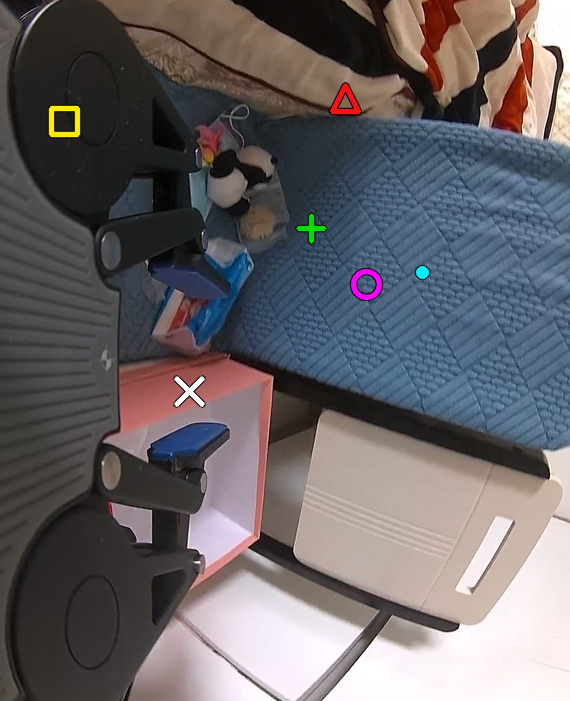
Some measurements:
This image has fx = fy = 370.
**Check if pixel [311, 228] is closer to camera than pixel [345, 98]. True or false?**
false

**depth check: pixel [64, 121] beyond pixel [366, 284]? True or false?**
false

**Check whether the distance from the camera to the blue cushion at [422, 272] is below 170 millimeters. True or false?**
false

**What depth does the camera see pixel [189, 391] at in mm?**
approx. 410 millimeters

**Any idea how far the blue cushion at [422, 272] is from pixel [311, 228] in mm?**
approx. 161 millimeters

